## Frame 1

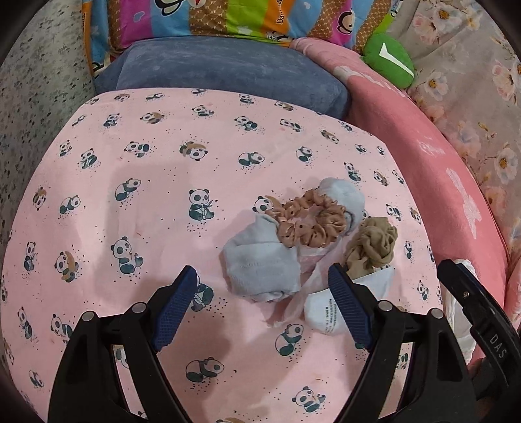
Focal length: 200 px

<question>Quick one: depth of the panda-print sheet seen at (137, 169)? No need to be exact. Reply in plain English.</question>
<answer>I'd estimate 19 cm.</answer>
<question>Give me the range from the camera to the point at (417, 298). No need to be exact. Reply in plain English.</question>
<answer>Maybe 21 cm.</answer>
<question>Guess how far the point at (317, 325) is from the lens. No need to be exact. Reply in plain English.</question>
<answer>Maybe 14 cm.</answer>
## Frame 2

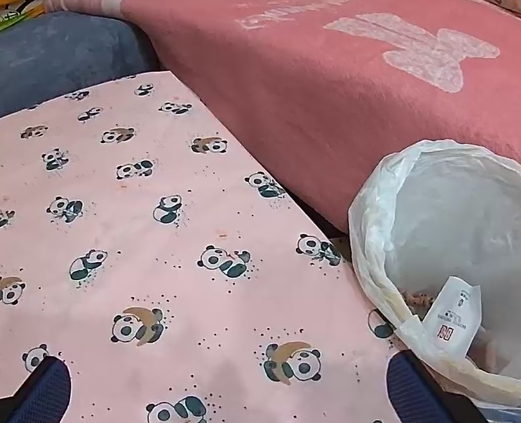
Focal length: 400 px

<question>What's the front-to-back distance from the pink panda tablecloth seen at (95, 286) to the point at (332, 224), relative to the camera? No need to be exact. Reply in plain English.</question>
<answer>30 cm, approximately.</answer>
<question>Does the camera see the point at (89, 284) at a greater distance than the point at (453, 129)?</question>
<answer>No</answer>
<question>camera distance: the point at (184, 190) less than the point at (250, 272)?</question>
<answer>No</answer>
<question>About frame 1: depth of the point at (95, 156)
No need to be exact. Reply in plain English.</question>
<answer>Estimated at 19 cm.</answer>
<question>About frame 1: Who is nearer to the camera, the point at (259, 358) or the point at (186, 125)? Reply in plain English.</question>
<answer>The point at (259, 358) is nearer.</answer>
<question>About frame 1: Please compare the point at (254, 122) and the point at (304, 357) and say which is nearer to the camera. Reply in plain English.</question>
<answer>Should be the point at (304, 357).</answer>
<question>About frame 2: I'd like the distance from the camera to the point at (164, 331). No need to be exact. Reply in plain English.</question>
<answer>It's 24 cm away.</answer>
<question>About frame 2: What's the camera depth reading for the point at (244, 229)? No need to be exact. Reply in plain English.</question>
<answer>Maybe 30 cm.</answer>
